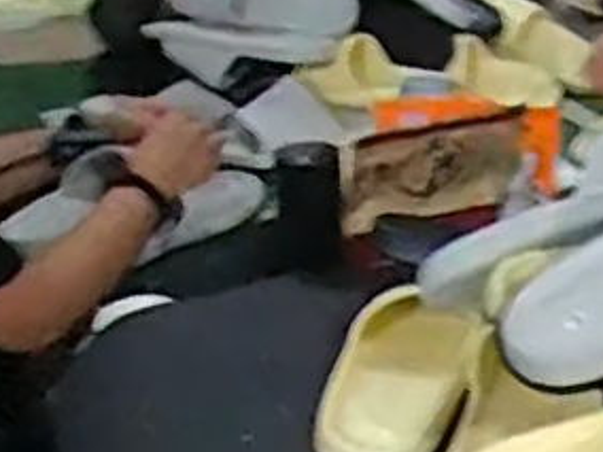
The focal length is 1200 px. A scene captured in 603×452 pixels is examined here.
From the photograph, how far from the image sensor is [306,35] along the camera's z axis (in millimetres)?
1714

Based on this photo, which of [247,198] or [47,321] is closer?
[47,321]

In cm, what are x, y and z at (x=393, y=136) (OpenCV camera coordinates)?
(8.2, -7.9, 106.7)

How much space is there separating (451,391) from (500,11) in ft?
3.40

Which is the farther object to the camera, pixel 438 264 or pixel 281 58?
pixel 281 58

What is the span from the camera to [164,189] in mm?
1330

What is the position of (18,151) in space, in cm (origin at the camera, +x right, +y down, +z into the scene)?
(-33.0, -8.6, 148.2)

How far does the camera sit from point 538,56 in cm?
175.7

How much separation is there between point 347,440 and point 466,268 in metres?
0.15

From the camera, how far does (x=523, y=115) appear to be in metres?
1.10

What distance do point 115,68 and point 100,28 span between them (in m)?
0.15

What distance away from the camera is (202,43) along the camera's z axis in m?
1.60

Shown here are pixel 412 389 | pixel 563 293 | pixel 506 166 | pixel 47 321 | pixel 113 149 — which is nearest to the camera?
pixel 563 293

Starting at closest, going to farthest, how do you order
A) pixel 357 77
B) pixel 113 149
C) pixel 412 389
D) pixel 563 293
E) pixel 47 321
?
pixel 563 293, pixel 412 389, pixel 47 321, pixel 113 149, pixel 357 77

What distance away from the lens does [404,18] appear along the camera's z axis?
1727 millimetres

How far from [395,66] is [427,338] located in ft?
2.44

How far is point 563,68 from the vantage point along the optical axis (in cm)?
175.7

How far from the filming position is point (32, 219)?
144.4cm

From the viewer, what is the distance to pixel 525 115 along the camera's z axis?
1101 mm

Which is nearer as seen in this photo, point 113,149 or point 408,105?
point 408,105

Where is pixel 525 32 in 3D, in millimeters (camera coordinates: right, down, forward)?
(329, -285, 1762)

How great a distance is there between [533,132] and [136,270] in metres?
0.46

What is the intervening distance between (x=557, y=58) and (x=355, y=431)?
1064mm
